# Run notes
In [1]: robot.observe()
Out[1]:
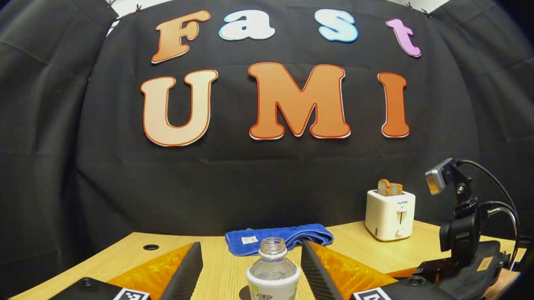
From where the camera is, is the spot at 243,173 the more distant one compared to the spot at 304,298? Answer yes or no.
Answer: yes
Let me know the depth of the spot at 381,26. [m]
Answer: 0.763 metres
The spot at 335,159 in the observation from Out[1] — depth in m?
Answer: 0.703 metres
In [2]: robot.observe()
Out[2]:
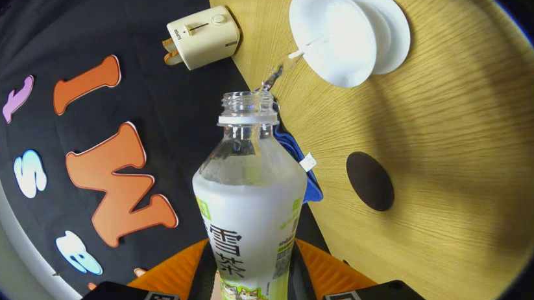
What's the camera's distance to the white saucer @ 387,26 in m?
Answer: 0.094 metres
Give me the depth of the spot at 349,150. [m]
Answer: 0.278 metres
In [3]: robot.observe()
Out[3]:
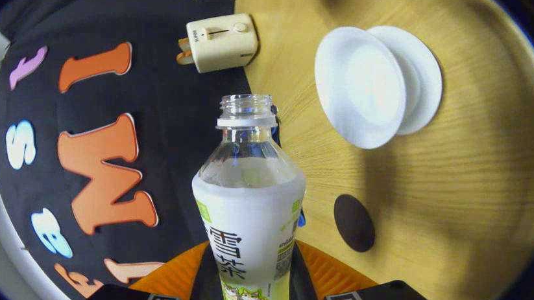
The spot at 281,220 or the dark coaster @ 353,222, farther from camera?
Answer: the dark coaster @ 353,222
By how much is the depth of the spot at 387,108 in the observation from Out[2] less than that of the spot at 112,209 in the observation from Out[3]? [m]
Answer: 0.270 metres
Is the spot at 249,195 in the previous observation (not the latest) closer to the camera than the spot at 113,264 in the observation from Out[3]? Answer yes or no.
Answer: yes
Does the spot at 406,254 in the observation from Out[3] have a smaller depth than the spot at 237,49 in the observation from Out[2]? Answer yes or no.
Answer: yes
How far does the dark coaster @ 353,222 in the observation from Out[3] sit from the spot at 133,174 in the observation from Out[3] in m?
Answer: 0.536 metres
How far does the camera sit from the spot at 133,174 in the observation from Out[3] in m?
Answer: 0.479 metres
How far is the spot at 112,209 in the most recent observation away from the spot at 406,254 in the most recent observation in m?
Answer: 0.654 metres
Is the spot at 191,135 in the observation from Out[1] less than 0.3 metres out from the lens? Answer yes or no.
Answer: no
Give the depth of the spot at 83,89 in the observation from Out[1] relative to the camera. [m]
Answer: 0.593 metres
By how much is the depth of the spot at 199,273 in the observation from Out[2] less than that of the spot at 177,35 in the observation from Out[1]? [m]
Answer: 0.601 metres
